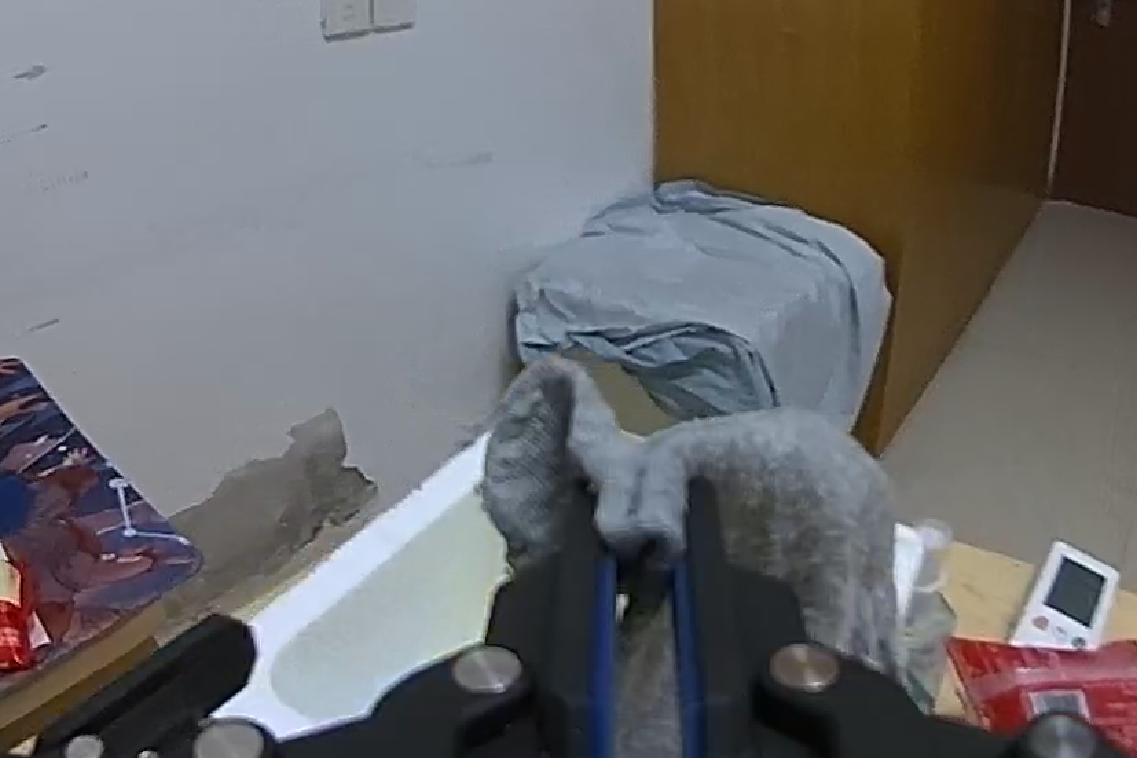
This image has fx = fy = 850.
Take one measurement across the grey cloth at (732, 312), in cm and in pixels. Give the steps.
True span ≈ 67.2 cm
Edges: (541, 259), (877, 352)
Span in the image = sqrt((877 - 541)^2 + (352 - 259)^2) = 349 px
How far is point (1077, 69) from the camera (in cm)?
344.2
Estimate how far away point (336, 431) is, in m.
1.288
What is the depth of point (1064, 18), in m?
3.400
